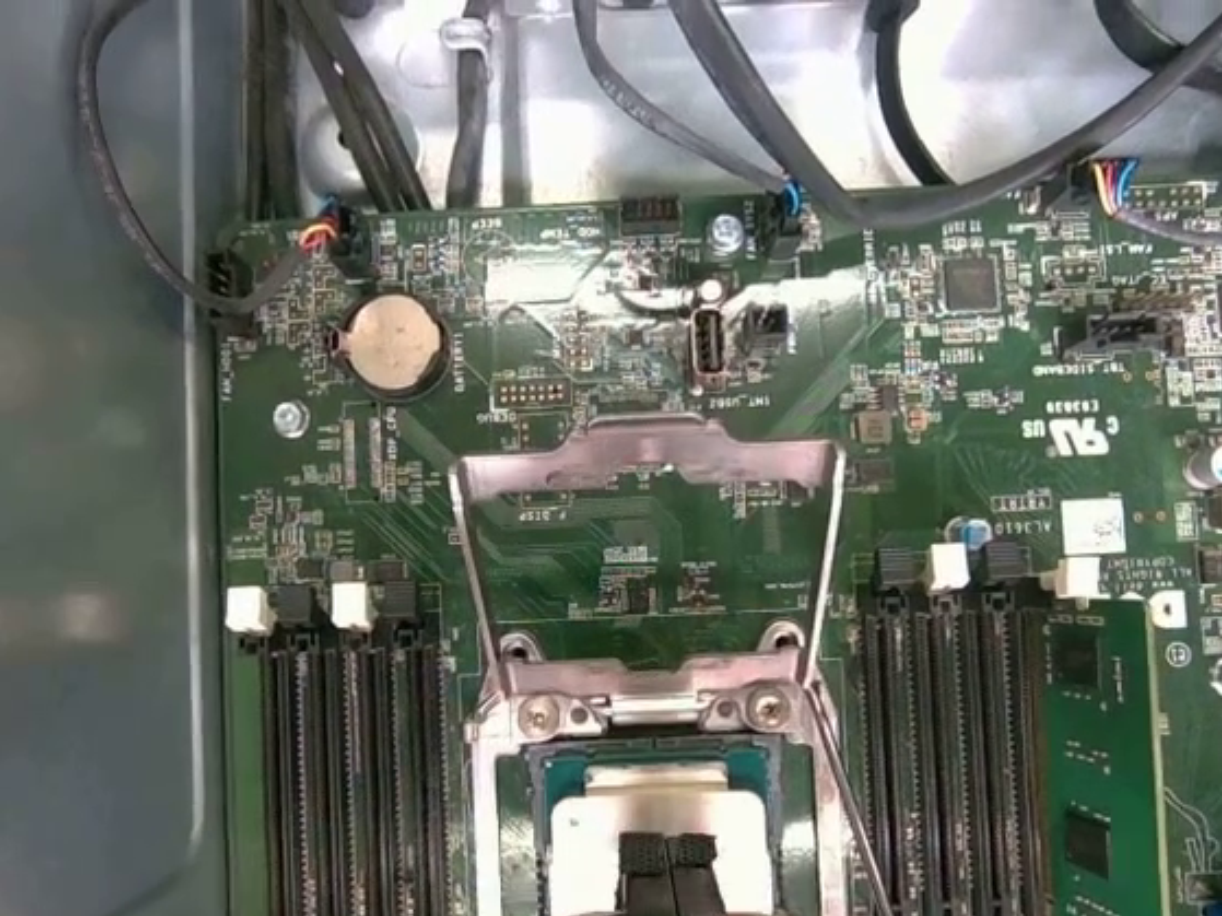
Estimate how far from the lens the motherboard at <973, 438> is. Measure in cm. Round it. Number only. 18
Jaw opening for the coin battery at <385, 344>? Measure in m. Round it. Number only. 0.02
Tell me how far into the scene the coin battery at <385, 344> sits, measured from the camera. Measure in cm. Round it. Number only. 18
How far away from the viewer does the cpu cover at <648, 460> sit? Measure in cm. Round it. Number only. 18
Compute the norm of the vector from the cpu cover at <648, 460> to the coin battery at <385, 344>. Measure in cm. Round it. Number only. 6
